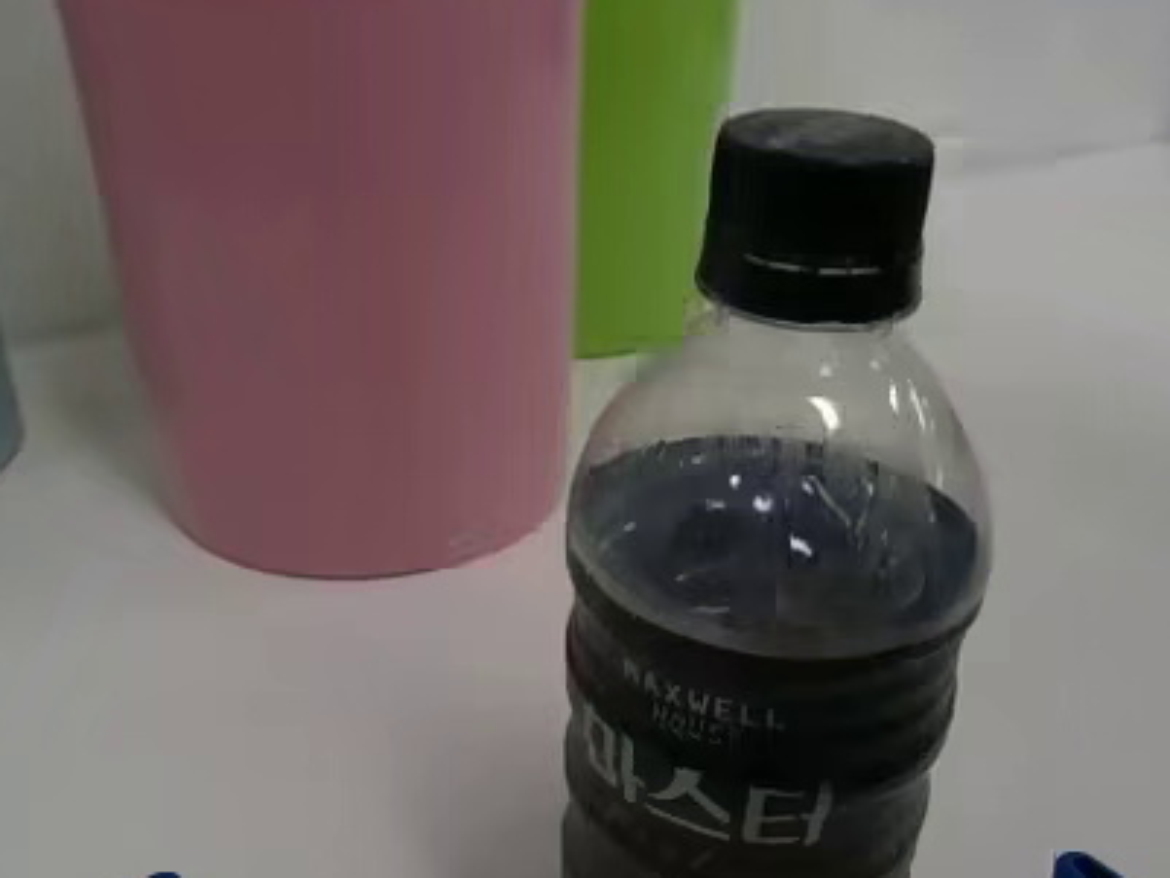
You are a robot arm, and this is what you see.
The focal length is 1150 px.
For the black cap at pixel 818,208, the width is 3 centimetres.
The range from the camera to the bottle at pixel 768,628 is 16 centimetres.
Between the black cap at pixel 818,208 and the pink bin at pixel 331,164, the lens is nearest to the black cap.
